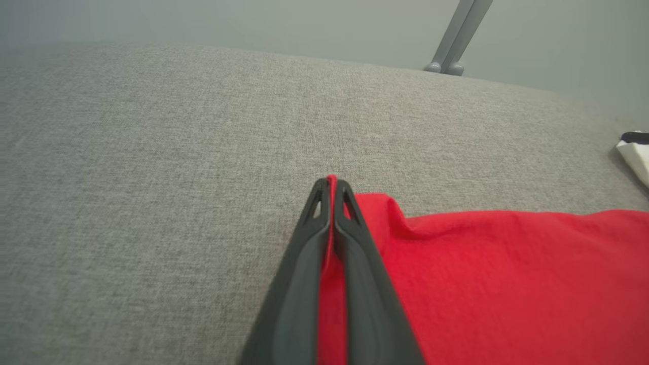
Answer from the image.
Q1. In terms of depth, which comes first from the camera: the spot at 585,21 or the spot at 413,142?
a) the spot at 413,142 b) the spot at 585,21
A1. a

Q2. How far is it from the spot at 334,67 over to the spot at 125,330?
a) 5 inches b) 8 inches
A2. b

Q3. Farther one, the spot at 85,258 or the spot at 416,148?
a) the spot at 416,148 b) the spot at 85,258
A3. a

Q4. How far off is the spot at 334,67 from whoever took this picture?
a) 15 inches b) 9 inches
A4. b

